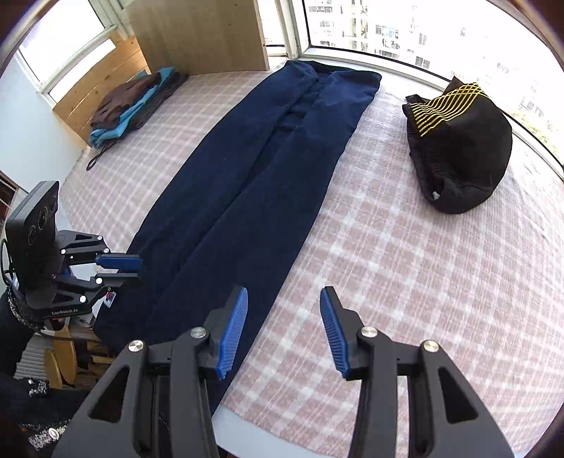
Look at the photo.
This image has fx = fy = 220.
Input: Let me know the depth of the spot at [365, 221]. (in centimeters) A rough figure will do.
Output: 26 cm
Input: Depth reading at the spot at [380, 266] in centimeters? A rough figure will do.
Output: 24 cm
Input: Measure how far the spot at [111, 122] and the spot at [365, 221] are from each other. (in centimeters) A rough figure will do.
Output: 68 cm
